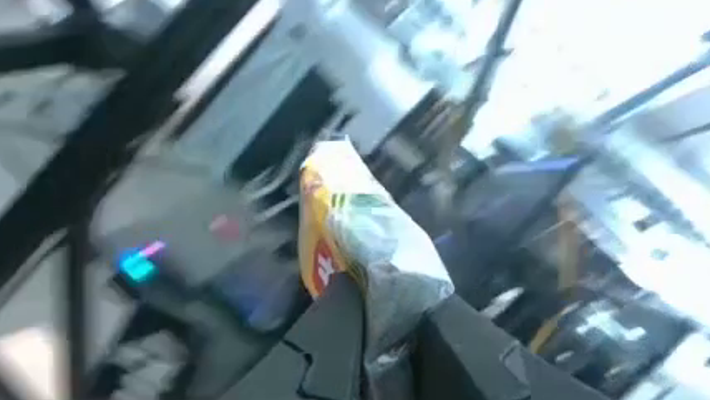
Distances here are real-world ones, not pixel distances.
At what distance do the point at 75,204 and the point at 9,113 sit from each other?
3.139 metres

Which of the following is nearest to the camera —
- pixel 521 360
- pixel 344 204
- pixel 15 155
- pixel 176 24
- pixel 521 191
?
pixel 521 360

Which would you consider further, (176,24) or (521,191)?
(521,191)

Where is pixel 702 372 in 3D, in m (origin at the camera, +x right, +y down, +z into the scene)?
(2.795, 1.389, 4.335)

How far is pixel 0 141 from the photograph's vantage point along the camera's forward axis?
273.7 centimetres

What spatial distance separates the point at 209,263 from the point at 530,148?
3413 mm

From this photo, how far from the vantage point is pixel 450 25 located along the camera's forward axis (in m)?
4.122

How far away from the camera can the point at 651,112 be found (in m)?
3.503

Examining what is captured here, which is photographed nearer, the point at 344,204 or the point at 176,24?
the point at 344,204

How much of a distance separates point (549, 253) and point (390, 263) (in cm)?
443.5

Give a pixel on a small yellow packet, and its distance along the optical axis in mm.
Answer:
(355, 241), 104 mm

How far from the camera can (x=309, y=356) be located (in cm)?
6.9

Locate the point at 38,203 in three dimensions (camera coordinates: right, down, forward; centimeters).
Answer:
(-26.6, 0.3, 44.1)

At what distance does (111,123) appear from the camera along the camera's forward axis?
1.420 ft

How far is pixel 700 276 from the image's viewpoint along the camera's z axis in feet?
13.300

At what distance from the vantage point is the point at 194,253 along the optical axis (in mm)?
949

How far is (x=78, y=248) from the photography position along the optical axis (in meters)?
0.448
